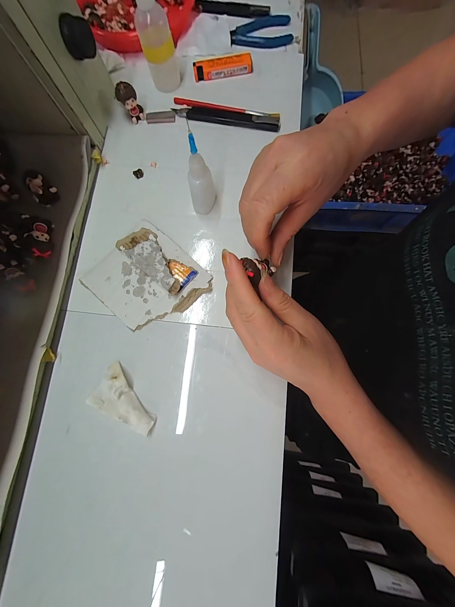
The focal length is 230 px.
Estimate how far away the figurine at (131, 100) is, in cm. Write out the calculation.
Edges: (117, 82), (144, 120)
Physical size: about 6.0 cm
Size in the image = sqrt((144 - 117)^2 + (120 - 82)^2) = 47 px
Distance = focal length * physical size / size in the image = 230 * 6.0 / 47 = 29.4 cm
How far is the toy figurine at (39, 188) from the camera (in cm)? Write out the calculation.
Edges: (24, 171), (56, 203)
Physical size: about 5.1 cm
Size in the image = sqrt((56 - 24)^2 + (203 - 171)^2) = 45 px
Distance = focal length * physical size / size in the image = 230 * 5.1 / 45 = 26.1 cm
